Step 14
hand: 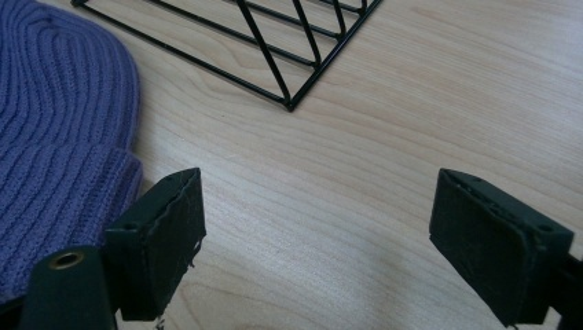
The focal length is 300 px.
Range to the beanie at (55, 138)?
0.142 m

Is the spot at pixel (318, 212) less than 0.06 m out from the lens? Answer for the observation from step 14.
no

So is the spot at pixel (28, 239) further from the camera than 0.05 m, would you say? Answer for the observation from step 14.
yes

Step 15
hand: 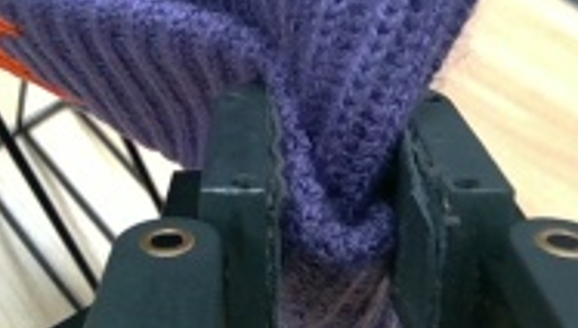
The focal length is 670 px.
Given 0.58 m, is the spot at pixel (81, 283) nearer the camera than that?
yes

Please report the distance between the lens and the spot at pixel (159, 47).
0.098 m

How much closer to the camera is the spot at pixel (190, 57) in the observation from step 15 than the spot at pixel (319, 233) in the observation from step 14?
0.035 m

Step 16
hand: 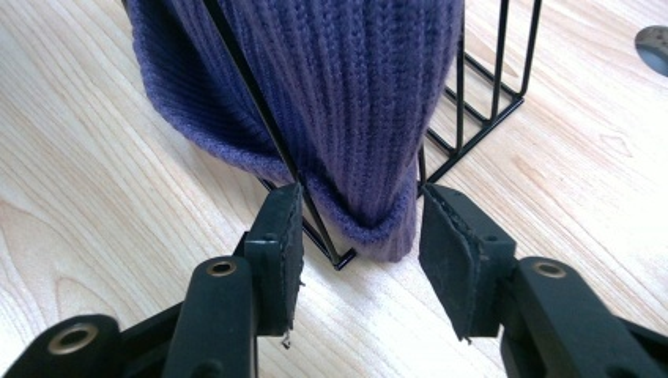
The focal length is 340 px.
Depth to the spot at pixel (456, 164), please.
0.200 m

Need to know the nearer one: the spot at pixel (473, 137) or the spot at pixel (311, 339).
the spot at pixel (311, 339)

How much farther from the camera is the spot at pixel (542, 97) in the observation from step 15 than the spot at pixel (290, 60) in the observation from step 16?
0.321 m

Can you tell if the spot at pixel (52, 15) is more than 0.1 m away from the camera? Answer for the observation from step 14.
yes

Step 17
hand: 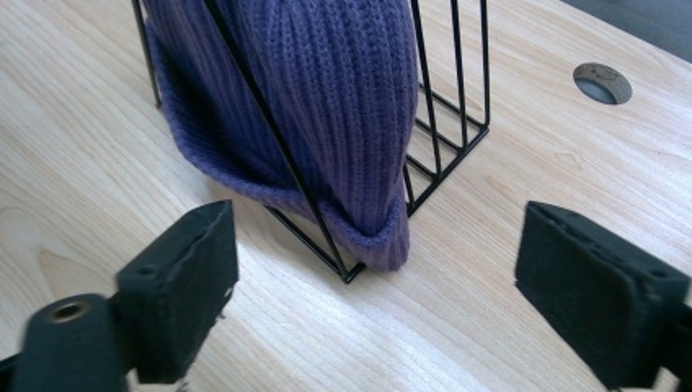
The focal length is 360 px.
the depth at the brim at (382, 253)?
0.168 m

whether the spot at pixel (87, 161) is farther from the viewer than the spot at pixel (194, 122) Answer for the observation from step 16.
yes

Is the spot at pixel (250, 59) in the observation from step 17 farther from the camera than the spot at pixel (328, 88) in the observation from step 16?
yes

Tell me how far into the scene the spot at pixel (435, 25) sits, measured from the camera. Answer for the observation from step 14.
0.198 m

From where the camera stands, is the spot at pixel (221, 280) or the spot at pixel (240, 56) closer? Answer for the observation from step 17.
the spot at pixel (221, 280)

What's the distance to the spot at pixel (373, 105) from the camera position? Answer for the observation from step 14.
0.166 m

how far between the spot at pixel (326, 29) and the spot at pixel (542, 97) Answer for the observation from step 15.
0.358 m

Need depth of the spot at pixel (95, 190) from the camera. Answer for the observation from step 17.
0.228 m

